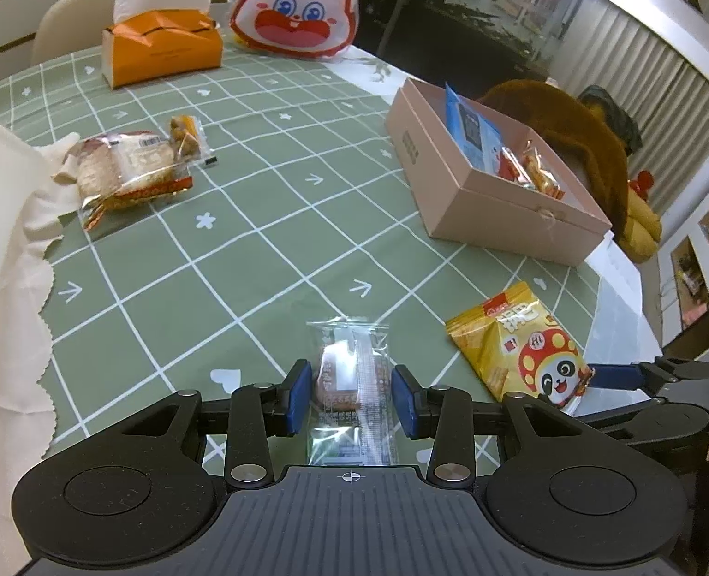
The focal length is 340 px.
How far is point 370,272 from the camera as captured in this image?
22.5cm

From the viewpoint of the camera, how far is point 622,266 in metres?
0.39

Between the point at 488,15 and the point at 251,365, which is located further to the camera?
the point at 488,15

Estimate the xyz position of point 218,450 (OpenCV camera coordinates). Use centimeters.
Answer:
(-6.0, 7.1, 13.2)

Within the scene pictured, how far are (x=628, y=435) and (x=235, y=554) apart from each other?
0.482 ft

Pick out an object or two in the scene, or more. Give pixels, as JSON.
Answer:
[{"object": "clear-wrapped snack", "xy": [352, 381]}]

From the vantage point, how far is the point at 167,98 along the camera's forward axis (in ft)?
0.95

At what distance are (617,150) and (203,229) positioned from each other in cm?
87.5

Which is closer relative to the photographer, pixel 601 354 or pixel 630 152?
pixel 601 354

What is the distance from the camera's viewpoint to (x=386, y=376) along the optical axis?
0.15 meters

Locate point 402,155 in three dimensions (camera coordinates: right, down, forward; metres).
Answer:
(0.048, -0.131, 0.322)

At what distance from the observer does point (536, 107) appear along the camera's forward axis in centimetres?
68.6

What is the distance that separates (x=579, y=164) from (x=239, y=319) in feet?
2.61

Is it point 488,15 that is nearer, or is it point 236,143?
point 236,143

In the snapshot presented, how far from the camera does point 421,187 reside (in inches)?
11.08

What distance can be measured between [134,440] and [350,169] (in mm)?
273

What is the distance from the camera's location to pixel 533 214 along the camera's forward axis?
0.839 ft

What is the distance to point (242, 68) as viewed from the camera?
38.2 cm
